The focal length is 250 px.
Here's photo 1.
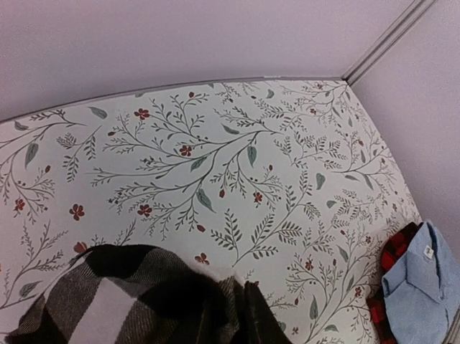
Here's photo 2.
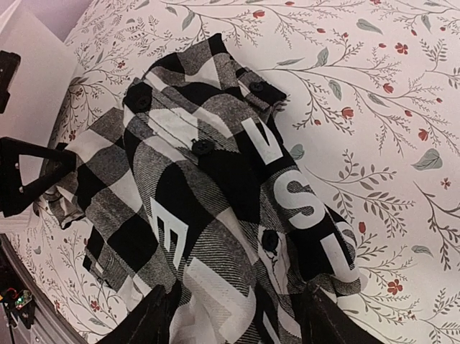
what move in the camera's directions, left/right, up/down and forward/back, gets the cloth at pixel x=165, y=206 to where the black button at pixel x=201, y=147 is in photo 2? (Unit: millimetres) 16 millimetres right, 32 millimetres up and 22 millimetres forward
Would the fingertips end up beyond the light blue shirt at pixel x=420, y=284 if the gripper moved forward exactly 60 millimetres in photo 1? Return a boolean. false
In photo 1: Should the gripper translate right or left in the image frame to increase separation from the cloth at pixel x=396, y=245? left
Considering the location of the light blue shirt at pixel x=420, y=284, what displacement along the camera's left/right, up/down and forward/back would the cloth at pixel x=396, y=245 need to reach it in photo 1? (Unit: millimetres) 8 millimetres right, 47 millimetres down and 70 millimetres back
